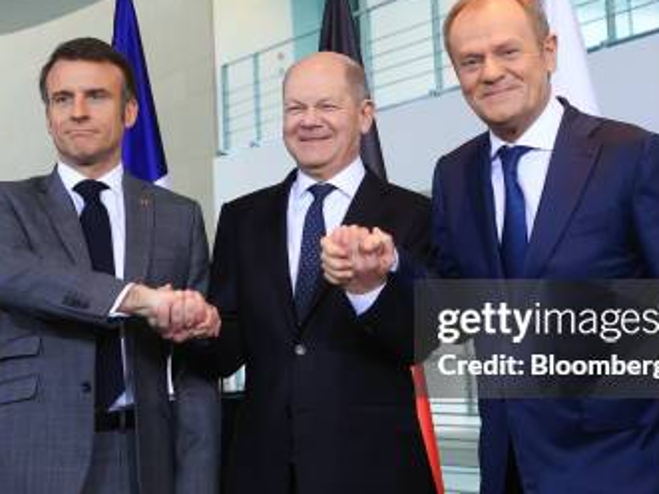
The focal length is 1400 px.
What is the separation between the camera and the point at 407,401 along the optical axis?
2607 millimetres

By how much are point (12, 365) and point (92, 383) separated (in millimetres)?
161

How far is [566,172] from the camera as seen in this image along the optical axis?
216cm

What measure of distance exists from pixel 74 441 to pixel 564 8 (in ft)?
9.60

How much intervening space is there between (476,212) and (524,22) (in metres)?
0.31

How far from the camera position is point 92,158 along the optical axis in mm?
2693

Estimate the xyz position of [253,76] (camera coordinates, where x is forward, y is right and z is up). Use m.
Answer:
(15.05, -0.81, 1.83)

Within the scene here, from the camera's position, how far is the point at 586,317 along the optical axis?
2017mm

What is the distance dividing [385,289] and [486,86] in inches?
15.7

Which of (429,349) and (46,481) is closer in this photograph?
(429,349)

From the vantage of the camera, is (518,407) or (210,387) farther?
(210,387)

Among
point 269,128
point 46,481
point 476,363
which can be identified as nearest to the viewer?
point 476,363

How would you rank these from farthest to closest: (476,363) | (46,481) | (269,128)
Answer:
(269,128) > (46,481) > (476,363)

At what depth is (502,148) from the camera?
2.25 m

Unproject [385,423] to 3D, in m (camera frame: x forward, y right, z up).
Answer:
(2.57, 0.10, -0.32)

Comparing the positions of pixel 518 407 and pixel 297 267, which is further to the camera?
pixel 297 267

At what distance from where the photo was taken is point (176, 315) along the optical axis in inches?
95.0

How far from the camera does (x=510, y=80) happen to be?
2.20 metres

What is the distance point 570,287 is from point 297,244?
0.76 meters

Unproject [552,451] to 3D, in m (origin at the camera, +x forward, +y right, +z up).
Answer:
(2.13, 0.34, -0.31)

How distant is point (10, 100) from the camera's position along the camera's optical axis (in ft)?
53.8

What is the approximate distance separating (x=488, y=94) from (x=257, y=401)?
2.50 ft

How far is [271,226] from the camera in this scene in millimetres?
2698
